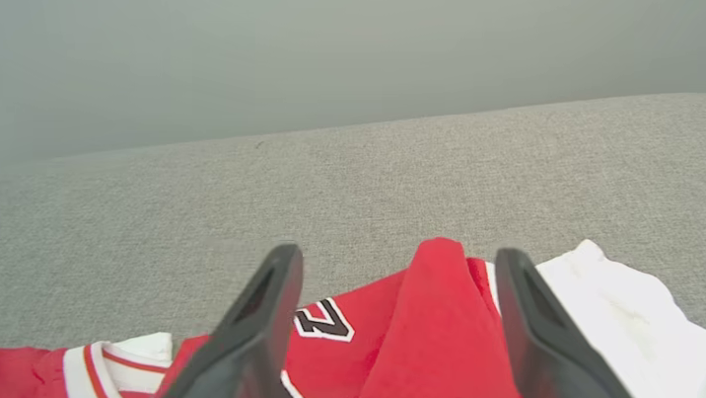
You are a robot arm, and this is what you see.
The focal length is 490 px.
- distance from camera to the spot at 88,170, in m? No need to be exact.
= 0.44
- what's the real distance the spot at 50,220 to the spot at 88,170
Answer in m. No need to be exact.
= 0.08
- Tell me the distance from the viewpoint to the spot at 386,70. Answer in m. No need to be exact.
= 0.62
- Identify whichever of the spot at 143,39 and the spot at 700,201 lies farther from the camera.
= spot at 143,39
